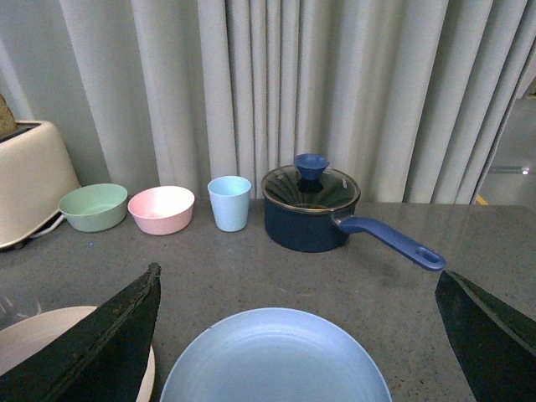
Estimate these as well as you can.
**How far away is the blue plate at 276,361 from the hand's fingertips?**
32.2 centimetres.

